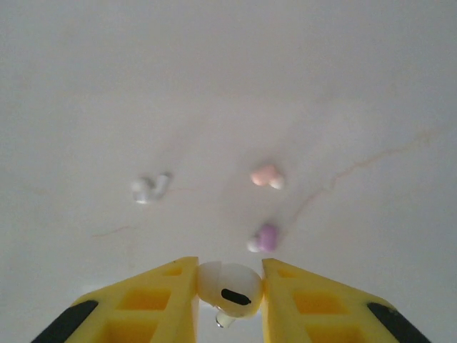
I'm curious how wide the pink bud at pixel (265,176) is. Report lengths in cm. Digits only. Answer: 1.8
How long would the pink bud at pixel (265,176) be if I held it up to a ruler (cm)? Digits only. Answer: 2.7
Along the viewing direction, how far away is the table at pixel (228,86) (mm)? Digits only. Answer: 240
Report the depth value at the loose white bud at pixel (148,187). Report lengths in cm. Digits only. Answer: 24.9
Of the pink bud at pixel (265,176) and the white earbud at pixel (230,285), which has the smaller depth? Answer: white earbud
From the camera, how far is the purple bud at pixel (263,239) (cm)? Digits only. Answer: 23.0
